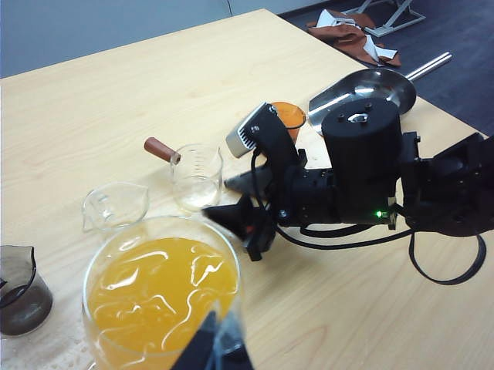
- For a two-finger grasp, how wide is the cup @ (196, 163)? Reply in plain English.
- Around 6.2cm, I'd say.
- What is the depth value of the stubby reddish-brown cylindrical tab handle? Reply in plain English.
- Depth: 42.3cm.
